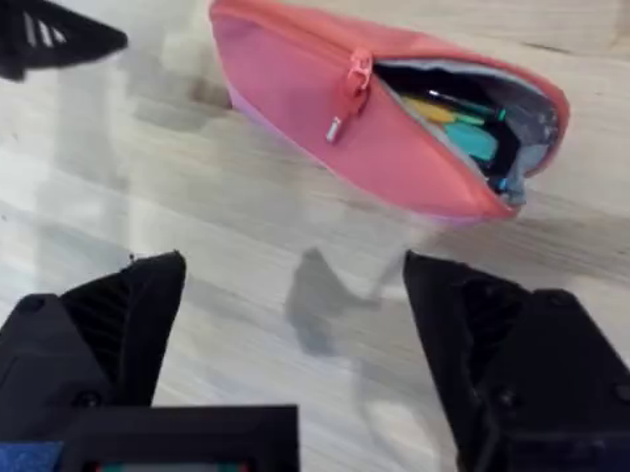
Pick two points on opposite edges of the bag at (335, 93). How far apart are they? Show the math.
Real span ≈ 21.9 cm
Edge pixels: (220, 53), (543, 166)
Apparent span = √((543 - 220)² + (166 - 53)²) = 342 px
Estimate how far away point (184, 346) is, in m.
0.39
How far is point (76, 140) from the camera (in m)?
0.43
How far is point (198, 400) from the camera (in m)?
0.39
